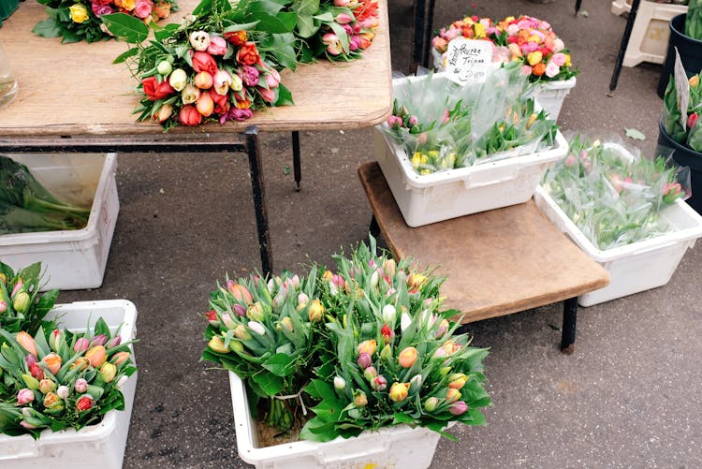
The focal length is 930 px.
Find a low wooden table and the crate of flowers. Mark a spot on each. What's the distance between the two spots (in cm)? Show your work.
Low wooden table: at (489, 256), depth ≈ 213.3 cm
Crate of flowers: at (464, 145), depth ≈ 213.7 cm
Gap in the image plane ≈ 26.4 cm
Depth gap = 213.7 − 213.3 = 0.4 cm
Total distance = √(gap in the image plane² + depth gap²) = √(26.4² + 0.4²) = 26.4 cm
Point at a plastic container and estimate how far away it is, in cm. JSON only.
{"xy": [461, 183], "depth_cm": 212.9}
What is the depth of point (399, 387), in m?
1.671
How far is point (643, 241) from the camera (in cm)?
225.9
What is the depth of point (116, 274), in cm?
243.2
